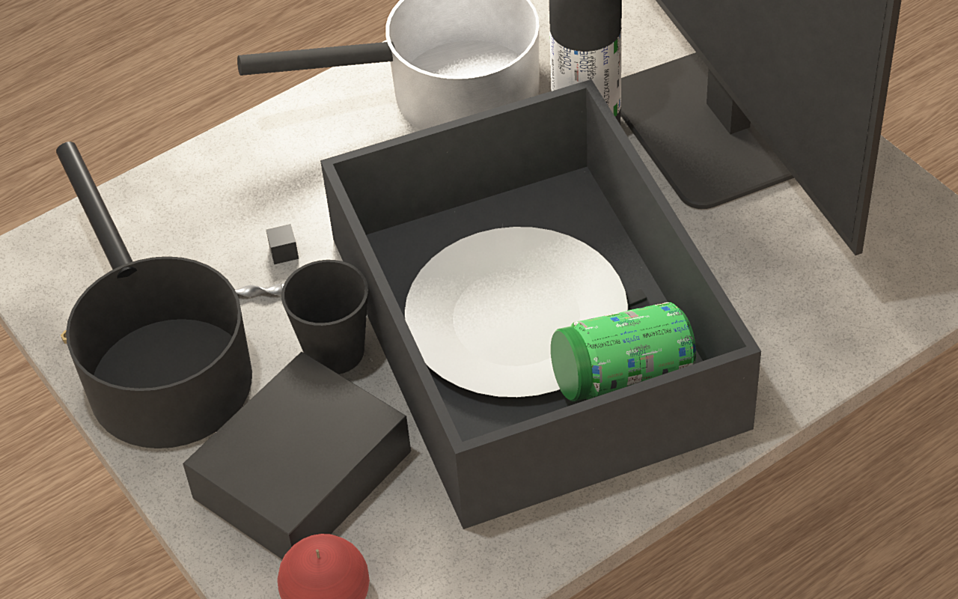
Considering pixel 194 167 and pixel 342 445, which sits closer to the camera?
pixel 342 445

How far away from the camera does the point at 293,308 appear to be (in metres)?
1.860

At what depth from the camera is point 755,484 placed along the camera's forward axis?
2.580 metres

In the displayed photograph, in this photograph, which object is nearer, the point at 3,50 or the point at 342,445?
the point at 342,445

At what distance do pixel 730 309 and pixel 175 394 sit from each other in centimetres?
52.9

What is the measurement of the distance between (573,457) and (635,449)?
66 millimetres

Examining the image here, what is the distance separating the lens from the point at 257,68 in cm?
201.9

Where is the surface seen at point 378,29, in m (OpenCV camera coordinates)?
(-0.174, -0.465, 3.235)

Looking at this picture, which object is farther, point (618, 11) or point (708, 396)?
point (618, 11)

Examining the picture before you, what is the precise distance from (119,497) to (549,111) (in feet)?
3.248

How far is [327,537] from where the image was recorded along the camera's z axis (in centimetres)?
167.4

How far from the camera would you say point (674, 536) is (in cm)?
253.1

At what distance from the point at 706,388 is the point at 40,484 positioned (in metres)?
1.241

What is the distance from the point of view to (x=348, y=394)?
179.2cm

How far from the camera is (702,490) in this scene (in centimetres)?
177.1

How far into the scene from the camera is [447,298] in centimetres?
192.9

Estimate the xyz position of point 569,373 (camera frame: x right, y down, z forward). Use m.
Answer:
(0.086, 0.070, 1.790)
